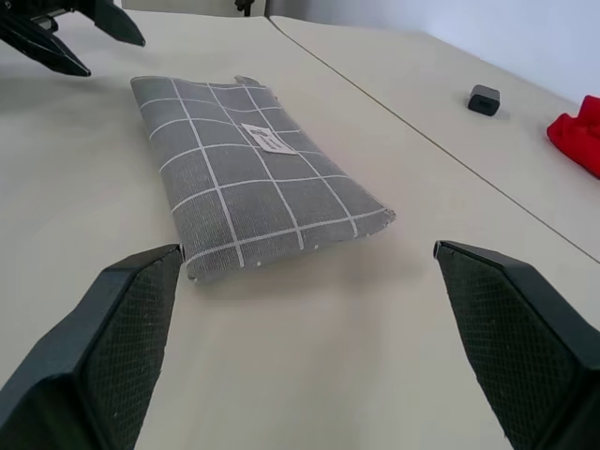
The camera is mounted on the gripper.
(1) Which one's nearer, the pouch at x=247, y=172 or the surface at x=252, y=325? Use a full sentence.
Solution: In the depth comparison of the pouch at x=247, y=172 and the surface at x=252, y=325, the closer one is the surface at x=252, y=325.
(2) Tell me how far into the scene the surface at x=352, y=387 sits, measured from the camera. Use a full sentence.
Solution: The surface at x=352, y=387 is at a depth of 167 millimeters.
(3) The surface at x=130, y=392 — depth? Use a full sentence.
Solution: Seen from the camera, the surface at x=130, y=392 lies at a depth of 68 millimeters.
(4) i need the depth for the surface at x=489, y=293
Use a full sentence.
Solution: The scene depth at the surface at x=489, y=293 is 77 millimeters.
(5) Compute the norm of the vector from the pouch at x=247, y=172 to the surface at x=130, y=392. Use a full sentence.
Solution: The distance separating the pouch at x=247, y=172 and the surface at x=130, y=392 is roughly 161 millimeters.
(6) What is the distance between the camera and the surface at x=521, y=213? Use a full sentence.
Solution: From the viewpoint of this photo, the surface at x=521, y=213 is 315 millimeters away.
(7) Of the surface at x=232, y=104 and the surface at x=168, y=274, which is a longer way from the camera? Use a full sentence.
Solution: Ranking the surface at x=232, y=104 and the surface at x=168, y=274 by depth, the farther comes out as the surface at x=232, y=104.
